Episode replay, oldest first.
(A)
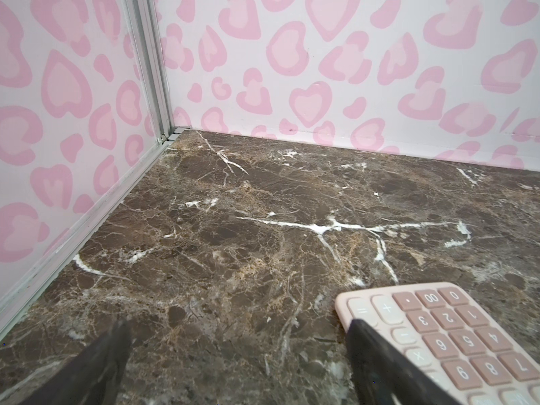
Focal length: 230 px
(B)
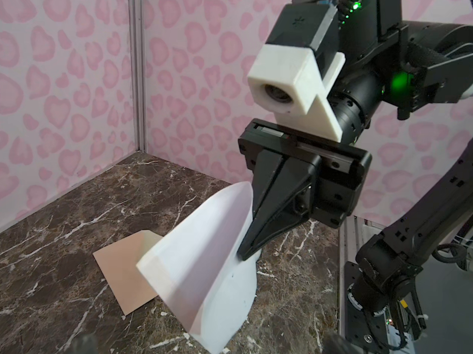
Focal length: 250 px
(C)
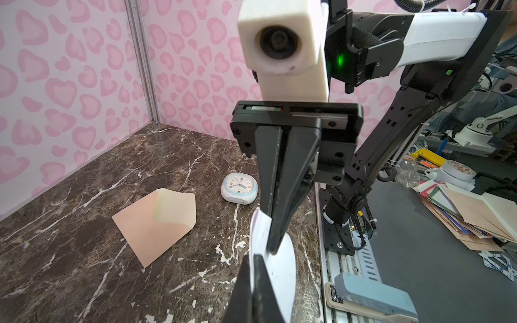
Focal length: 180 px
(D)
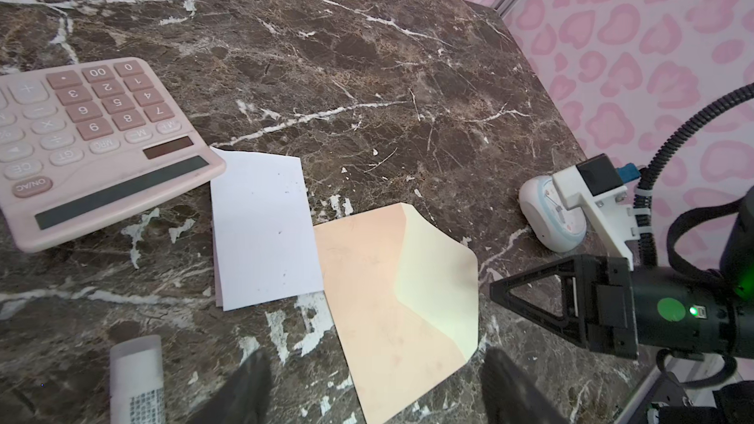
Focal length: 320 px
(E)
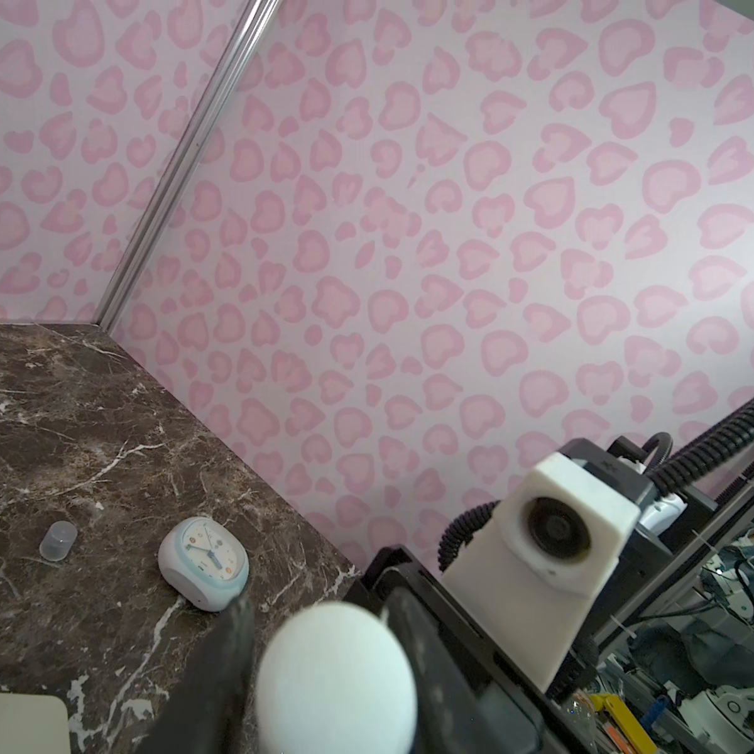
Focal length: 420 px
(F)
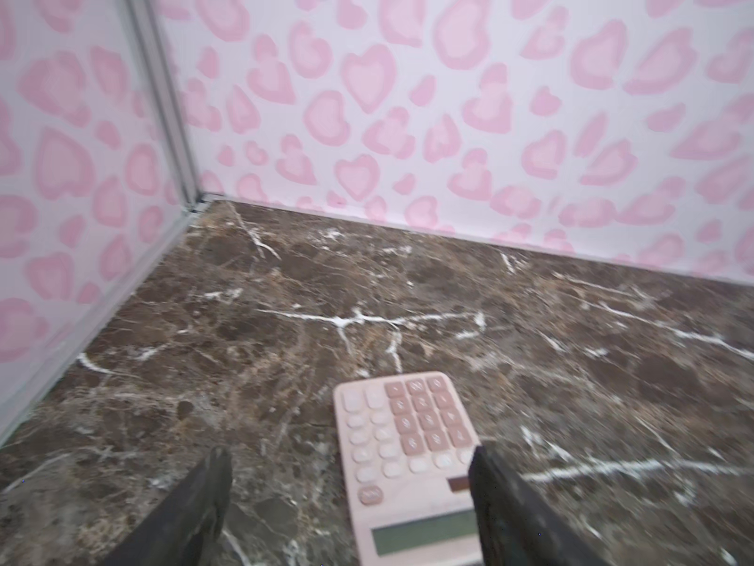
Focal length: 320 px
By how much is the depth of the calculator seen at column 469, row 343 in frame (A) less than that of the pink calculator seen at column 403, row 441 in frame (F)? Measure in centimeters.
10.0
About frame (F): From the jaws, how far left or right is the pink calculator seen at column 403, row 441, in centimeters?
4.7 right
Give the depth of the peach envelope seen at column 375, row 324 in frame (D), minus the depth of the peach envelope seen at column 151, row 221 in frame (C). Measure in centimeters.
-14.7
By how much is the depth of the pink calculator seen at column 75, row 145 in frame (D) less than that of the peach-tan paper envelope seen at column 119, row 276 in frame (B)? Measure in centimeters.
27.0
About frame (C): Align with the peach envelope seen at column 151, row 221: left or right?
left
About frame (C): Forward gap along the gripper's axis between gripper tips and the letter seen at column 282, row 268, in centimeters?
1.6
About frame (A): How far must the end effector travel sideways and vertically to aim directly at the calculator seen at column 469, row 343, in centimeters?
16.9 right, 7.1 down
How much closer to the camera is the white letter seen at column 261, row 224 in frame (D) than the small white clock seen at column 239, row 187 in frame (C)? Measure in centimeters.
24.0
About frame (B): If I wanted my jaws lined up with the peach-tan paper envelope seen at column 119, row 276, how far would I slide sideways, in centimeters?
16.9 left
